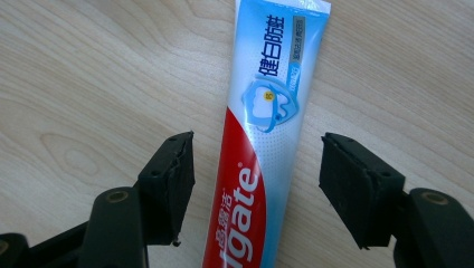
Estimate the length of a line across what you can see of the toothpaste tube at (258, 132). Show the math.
True size ≈ 4.1 cm
Edge pixels: (223, 128), (297, 138)
Size in the image = √((297 - 223)² + (138 - 128)²) = 75 px
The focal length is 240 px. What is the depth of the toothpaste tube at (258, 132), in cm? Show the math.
Distance = focal length × true size / size in the image = 240 × 4.1 / 75 = 13.1 cm
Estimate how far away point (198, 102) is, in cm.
15.4
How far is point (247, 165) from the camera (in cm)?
12.2
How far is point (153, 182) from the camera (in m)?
0.067
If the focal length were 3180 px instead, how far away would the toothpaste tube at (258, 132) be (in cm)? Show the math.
Distance = focal length × true size / size in the image = 3180 × 4.1 / 75 = 173.8 cm
